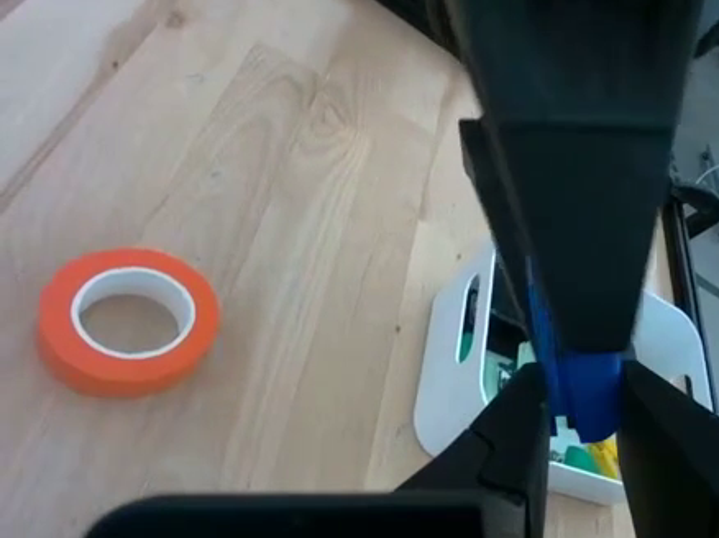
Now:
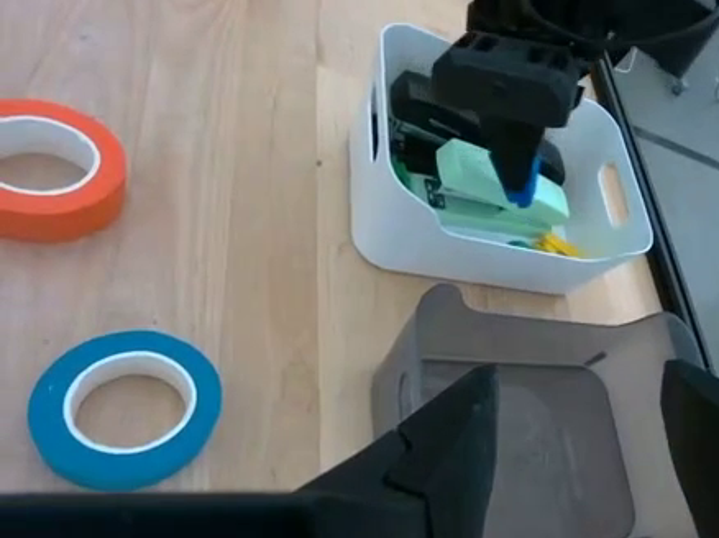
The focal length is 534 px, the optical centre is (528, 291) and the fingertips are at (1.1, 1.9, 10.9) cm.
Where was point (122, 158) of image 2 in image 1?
[213, 314]
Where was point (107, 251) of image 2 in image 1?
[169, 414]
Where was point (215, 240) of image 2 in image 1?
[278, 410]
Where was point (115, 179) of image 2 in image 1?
[202, 346]
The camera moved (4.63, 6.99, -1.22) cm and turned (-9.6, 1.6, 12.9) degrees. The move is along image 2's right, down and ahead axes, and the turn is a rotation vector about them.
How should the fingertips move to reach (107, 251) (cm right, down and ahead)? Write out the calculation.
Same point in image 1: (169, 414)
Lens distortion: small
With the camera's turn undone = (169, 414) rotated by (9.6, -1.6, -12.9) degrees = (187, 401)
Disparity in y = 401 − 251 = 150 px
Pixels from centre = 401 − 291 = 110 px
Depth = (focal length × move down − pixels from centre × move ahead) / disparity = (534 × 6.99 − 110 × (-1.22)) / 150 = (3732.66 − (-134.2)) / 150 = 3866.86 / 150 = 25.8 cm
Right of the camera ≈ -20.6 cm
Down from the camera ≈ -1.9 cm
Offset = (right, down, depth) − fingertips = (-20.6, -1.9, 25.8) − (1.1, 1.9, 10.9) = (-21.7, -3.8, 14.9) cm
Would closing now pinch that exact spot? no
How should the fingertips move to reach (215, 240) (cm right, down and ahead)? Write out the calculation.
Same point in image 1: (278, 410)
Lens distortion: small
With the camera's turn undone = (278, 410) rotated by (9.6, -1.6, -12.9) degrees = (290, 373)
Disparity in y = 373 − 240 = 133 px
Pixels from centre = 373 − 291 = 82 px
Depth = (focal length × move down − pixels from centre × move ahead) / disparity = (534 × 6.99 − 82 × (-1.22)) / 133 = (3732.66 − (-100.04)) / 133 = 3832.7 / 133 = 28.8 cm
Right of the camera = (x − centre x) × depth / focal length = (215 − 528) × 28.8 / 534 = -16.9 cm
Down from the camera = (y − centre y) × depth / focal length = (240 − 291) × 28.8 / 534 = -2.8 cm
Offset = (right, down, depth) − fingertips = (-16.9, -2.8, 28.8) − (1.1, 1.9, 10.9) = (-18.0, -4.7, 17.9) cm
Would closing now pinch that exact spot? no
